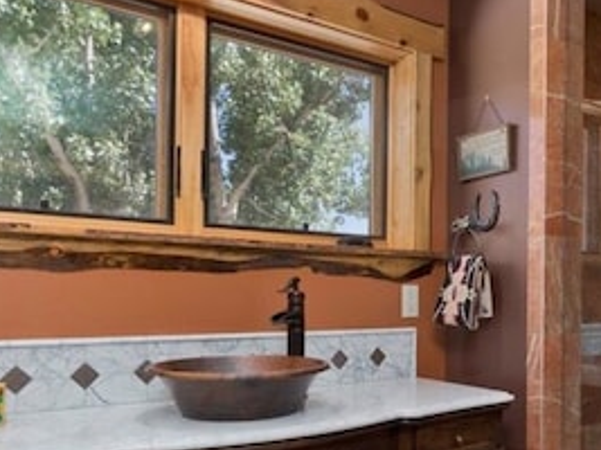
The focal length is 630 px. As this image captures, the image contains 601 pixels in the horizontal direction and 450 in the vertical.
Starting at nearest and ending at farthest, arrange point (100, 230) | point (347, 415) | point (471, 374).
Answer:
point (347, 415)
point (100, 230)
point (471, 374)

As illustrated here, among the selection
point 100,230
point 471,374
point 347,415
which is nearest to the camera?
point 347,415

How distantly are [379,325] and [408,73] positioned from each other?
97 cm

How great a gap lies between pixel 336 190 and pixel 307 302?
1.52ft

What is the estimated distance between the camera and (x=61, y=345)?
180 cm

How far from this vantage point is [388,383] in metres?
2.18

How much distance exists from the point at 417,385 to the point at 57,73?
1.44 metres

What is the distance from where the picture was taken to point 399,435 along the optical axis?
1.66 meters

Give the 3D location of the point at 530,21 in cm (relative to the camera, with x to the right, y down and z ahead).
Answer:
(81, -70, 216)

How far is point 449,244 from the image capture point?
2.44 metres

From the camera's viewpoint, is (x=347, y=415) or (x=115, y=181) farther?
(x=115, y=181)

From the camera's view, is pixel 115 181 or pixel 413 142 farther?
pixel 413 142

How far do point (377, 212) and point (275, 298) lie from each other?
23.3 inches

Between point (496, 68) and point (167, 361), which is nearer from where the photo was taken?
point (167, 361)

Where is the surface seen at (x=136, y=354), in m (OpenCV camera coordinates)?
(-0.45, 0.38, 1.88)

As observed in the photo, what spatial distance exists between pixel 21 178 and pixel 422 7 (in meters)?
1.53

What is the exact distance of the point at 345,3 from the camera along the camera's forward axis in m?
2.33

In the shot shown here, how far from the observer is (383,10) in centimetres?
240

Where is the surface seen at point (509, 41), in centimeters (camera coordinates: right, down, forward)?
(77, -66, 226)

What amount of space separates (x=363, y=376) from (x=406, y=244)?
536mm

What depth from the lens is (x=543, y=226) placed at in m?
2.01

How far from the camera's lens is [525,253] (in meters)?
2.08

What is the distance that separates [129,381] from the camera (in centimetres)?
186
